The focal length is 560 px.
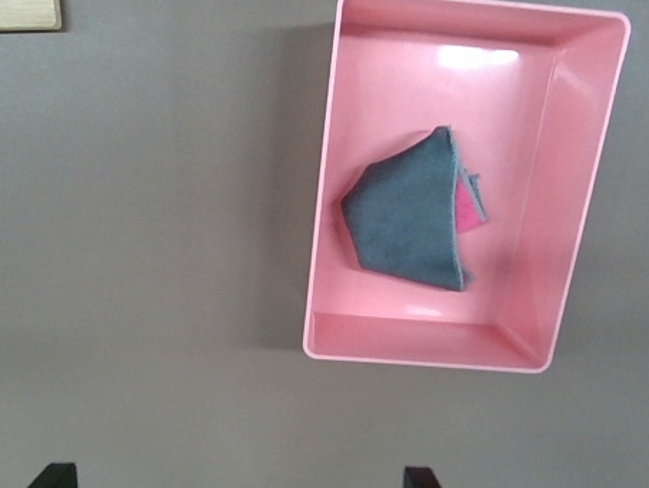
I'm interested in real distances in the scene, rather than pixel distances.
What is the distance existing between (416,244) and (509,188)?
12.2cm

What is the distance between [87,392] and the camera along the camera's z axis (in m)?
0.611

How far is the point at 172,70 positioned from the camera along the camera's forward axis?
54.7 centimetres

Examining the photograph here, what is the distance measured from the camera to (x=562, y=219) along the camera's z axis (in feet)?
1.771

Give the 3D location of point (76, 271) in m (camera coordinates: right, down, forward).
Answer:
(-0.269, 0.029, 0.580)

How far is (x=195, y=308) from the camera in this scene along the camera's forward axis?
0.601 metres

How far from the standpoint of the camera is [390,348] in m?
0.551

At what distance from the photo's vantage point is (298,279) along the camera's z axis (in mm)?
607

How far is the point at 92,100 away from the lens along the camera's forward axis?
0.545 metres

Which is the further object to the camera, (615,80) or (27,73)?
(27,73)

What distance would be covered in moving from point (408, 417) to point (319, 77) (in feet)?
1.299

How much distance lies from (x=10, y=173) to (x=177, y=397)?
303mm

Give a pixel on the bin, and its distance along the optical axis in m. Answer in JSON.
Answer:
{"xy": [572, 178], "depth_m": 0.531}

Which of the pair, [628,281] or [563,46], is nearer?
[563,46]

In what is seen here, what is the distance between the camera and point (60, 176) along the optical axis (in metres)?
0.557

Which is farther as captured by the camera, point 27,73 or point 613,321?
point 613,321

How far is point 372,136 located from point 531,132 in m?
0.164

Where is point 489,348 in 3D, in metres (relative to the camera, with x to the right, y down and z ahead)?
(0.169, 0.108, 0.576)
